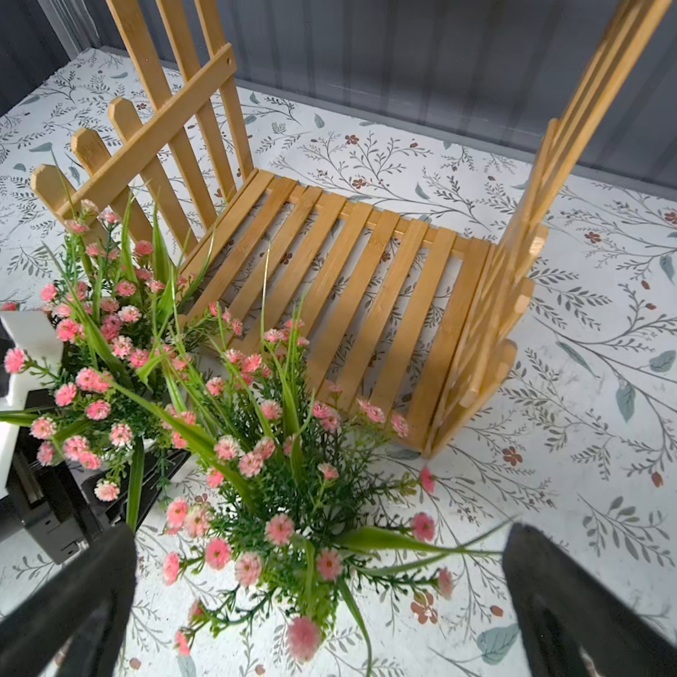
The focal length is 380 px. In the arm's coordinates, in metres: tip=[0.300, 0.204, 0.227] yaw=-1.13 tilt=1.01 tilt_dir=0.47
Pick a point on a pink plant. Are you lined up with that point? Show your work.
Pink plant: pixel (281, 525)
Where the gripper would land if it went straight down: (337, 561)
Error right in the picture ≈ -0.021 m
Error up in the picture ≈ 0.011 m
Picture right, in the arm's axes = (cos(yaw), sin(yaw)) = (cos(-1.13), sin(-1.13)) = (0.427, -0.904)
Picture up, in the arm's axes = (-sin(yaw), cos(yaw)) = (0.904, 0.427)
Move = error right × picture right + error up × picture up = -0.021 × (0.427, -0.904) + 0.011 × (0.904, 0.427) = (0.001, 0.024) m
Target = tip + move = (0.300, 0.204) + (0.001, 0.024) = (0.301, 0.228) m
Distance to move = √(0.001² + 0.024²) = 0.024 m
Lined up (within 0.02 m)? 0.024 ≥ 0.02, so no
